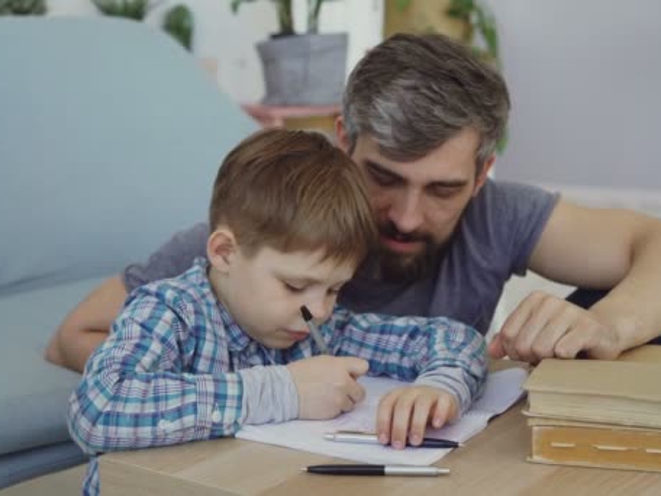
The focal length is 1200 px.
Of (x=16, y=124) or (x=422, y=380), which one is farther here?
(x=16, y=124)

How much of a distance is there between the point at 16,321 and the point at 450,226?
79cm

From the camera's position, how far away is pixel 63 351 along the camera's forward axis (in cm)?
176

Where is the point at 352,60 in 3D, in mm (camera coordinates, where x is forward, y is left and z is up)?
(5148, -97, 808)

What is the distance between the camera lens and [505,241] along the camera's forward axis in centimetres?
175

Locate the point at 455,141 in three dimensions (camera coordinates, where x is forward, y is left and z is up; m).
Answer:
(1.58, -0.17, 0.14)

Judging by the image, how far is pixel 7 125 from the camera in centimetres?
223

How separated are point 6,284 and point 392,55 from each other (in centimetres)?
95

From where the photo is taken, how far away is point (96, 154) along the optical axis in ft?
7.57

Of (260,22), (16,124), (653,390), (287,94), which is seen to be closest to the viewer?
(653,390)

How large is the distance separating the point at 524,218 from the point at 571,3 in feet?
13.7

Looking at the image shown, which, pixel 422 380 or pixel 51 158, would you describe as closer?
pixel 422 380

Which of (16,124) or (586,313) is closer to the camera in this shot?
(586,313)

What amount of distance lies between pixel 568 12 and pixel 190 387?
4.88 meters

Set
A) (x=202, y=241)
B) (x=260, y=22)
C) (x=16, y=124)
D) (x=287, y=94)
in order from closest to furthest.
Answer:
(x=202, y=241) → (x=16, y=124) → (x=287, y=94) → (x=260, y=22)

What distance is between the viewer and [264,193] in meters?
1.24

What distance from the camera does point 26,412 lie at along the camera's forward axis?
5.54 feet

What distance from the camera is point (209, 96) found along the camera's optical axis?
255 cm

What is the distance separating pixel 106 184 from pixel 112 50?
34 cm

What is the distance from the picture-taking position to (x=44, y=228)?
2.21 m

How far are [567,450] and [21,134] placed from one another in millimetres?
1462

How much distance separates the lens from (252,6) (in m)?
5.01

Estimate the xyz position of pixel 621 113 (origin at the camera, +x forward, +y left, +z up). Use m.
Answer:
(5.63, -1.37, 0.63)
